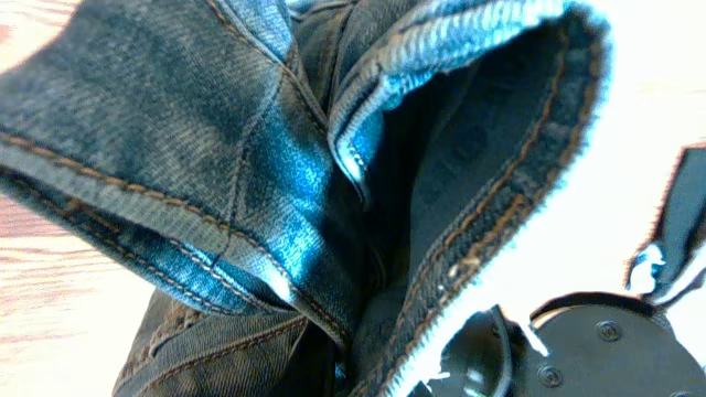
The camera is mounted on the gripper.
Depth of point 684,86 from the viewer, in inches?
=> About 13.5 inches.
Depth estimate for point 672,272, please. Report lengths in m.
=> About 0.411 meters.
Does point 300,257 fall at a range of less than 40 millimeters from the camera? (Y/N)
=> N.
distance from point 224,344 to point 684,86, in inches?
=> About 18.0 inches.
